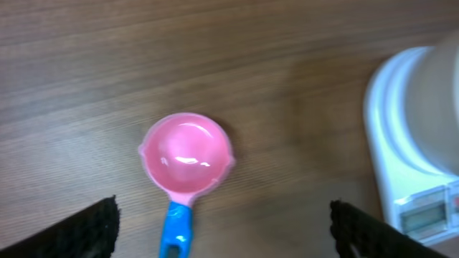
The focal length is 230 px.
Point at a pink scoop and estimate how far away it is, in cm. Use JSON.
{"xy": [185, 153], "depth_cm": 22.3}
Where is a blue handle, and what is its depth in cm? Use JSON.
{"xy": [177, 231], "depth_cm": 20.9}
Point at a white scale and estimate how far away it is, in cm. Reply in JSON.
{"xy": [418, 189], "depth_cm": 25.0}
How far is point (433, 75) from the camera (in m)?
0.20
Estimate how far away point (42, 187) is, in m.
0.21
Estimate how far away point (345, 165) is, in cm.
26.2
